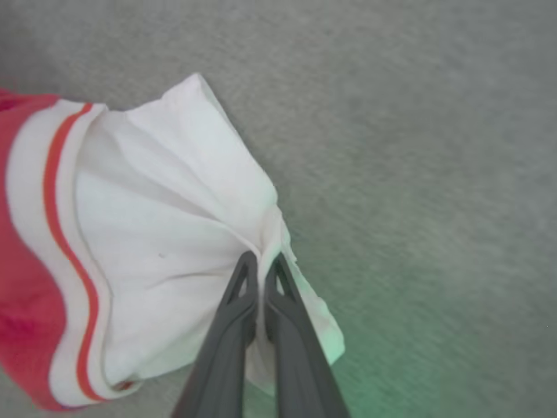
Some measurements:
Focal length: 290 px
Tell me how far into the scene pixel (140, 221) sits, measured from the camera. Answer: 10.3 centimetres
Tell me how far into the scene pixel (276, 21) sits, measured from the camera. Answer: 12.9 centimetres
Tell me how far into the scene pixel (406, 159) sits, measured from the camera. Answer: 11.9 centimetres
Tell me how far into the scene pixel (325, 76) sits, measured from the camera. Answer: 12.5 centimetres
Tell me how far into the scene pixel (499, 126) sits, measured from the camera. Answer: 12.4 centimetres
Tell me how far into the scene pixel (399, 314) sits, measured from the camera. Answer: 11.0 centimetres
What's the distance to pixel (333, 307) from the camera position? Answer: 11.0 centimetres
